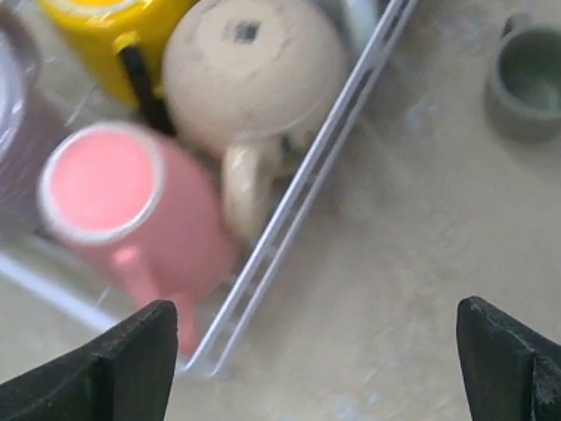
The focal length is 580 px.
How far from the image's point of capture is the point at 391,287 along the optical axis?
1.254 ft

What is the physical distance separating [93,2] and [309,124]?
0.132 m

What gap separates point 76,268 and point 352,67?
235 mm

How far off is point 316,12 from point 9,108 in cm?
16.5

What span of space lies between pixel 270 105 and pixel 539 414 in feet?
0.733

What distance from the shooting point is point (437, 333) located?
1.212 ft

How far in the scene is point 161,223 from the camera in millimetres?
265

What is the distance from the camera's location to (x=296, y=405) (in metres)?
0.367

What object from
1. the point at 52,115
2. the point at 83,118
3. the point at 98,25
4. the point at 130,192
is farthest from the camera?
the point at 83,118

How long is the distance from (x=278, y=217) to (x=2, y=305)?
23.6 cm

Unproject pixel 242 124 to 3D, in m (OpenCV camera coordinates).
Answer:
(-0.018, -0.042, 0.295)

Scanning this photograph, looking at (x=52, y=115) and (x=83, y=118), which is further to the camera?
(x=83, y=118)

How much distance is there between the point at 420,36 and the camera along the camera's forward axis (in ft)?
1.438

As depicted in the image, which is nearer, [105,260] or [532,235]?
[105,260]

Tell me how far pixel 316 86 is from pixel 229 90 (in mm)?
44

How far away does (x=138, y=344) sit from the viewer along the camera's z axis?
0.118 meters

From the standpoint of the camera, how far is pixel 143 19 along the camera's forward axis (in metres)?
0.320

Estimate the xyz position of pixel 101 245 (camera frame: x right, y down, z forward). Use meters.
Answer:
(-0.078, 0.016, 0.258)

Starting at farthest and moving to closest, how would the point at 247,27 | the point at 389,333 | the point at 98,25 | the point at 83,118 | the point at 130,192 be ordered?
the point at 83,118
the point at 389,333
the point at 98,25
the point at 247,27
the point at 130,192

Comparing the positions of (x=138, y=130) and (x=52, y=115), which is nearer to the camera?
(x=138, y=130)

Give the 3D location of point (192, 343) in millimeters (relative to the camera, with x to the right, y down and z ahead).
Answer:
(-44, 67, 292)

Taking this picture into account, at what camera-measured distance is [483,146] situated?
0.405 meters

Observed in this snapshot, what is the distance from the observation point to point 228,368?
379mm
